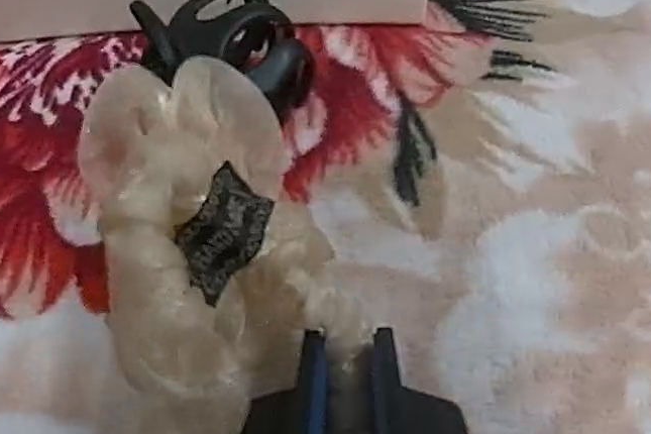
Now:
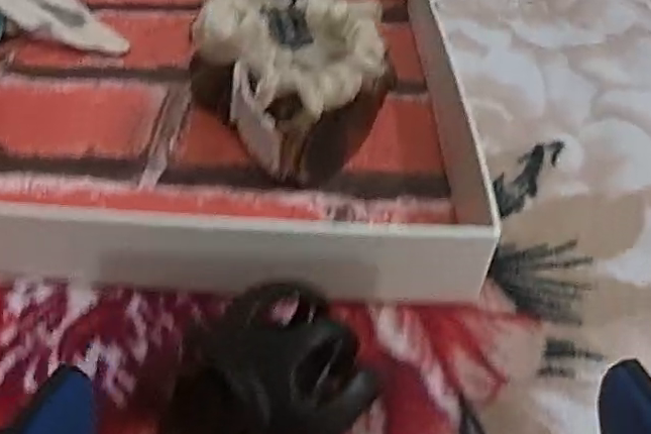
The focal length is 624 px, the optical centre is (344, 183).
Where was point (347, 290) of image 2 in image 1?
[300, 14]
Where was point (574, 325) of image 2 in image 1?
[524, 42]
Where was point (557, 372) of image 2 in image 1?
[503, 77]
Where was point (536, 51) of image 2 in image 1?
out of view
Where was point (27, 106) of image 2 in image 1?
out of view
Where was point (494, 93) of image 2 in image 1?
out of view
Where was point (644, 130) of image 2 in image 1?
out of view
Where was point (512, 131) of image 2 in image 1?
out of view
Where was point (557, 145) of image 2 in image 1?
out of view
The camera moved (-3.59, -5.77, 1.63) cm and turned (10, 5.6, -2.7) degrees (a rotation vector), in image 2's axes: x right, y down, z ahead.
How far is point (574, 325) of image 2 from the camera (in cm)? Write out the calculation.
Same point in image 1: (524, 42)
Lens distortion: too large to triangulate
Estimated depth ≈ 19.9 cm
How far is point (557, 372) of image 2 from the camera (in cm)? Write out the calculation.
Same point in image 1: (503, 77)
Lens distortion: too large to triangulate
Estimated depth ≈ 18.4 cm
